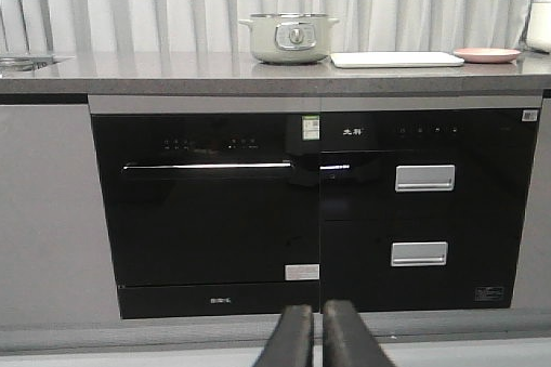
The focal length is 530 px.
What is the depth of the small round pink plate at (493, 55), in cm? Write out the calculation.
Real size ≈ 17.6 cm
Endpoints: (456, 55), (517, 55)
Size in the image = 517 - 456 = 61 px
Distance = focal length × real size / size in the image = 530 × 17.6 / 61 = 152.9 cm
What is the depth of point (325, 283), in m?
1.601
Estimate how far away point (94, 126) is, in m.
1.382
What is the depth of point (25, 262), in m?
1.514
